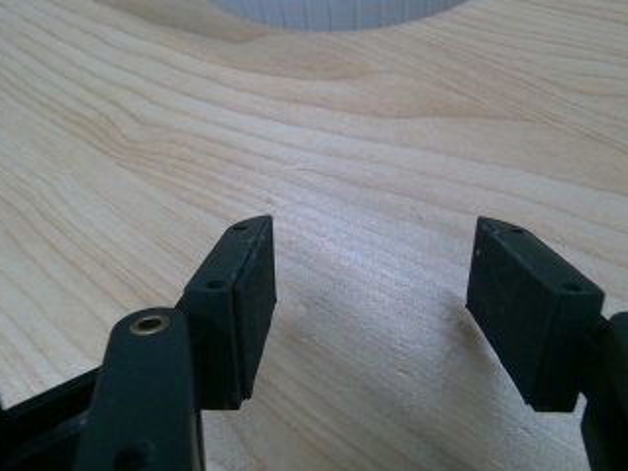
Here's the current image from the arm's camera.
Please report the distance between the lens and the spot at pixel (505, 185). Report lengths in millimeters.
129
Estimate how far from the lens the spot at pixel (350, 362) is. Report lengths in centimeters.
10.8
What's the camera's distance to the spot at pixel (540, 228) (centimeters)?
12.1
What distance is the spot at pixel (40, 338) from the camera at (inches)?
4.8
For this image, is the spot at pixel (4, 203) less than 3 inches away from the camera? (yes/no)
No.
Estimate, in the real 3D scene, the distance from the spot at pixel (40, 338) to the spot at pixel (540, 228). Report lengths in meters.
0.145
